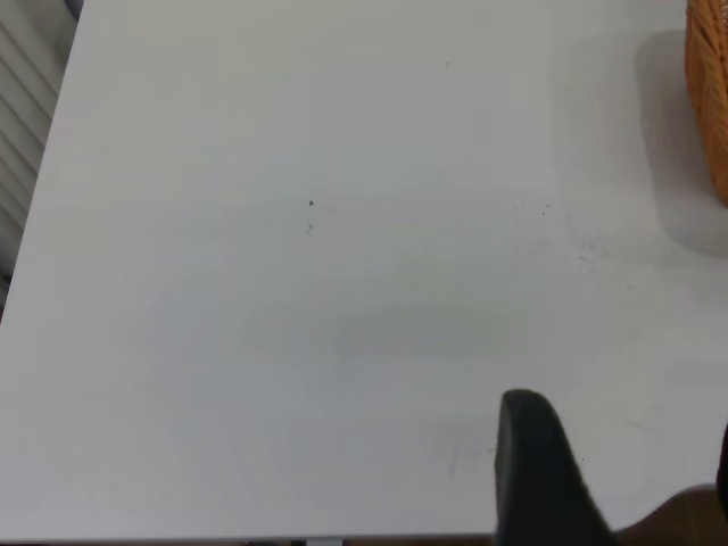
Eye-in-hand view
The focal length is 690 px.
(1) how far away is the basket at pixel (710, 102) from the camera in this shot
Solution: about 44.2 cm
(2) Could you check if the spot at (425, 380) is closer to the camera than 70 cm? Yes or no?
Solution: yes
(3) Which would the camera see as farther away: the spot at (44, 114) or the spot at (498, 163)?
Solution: the spot at (44, 114)
